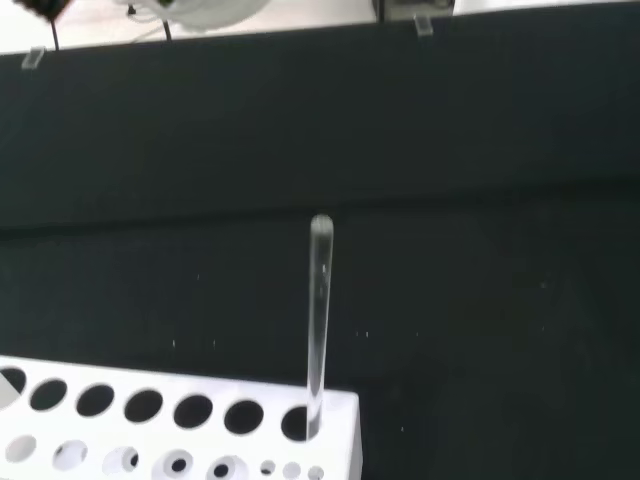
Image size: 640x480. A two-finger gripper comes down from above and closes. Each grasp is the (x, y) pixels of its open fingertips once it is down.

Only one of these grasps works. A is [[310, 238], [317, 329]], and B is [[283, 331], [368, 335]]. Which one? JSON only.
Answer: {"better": "A", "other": "misses"}

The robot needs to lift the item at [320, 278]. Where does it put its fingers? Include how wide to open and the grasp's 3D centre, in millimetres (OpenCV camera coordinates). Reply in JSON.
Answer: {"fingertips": [[285, 278], [364, 282]], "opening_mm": 30, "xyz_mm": [1, 15, 229]}

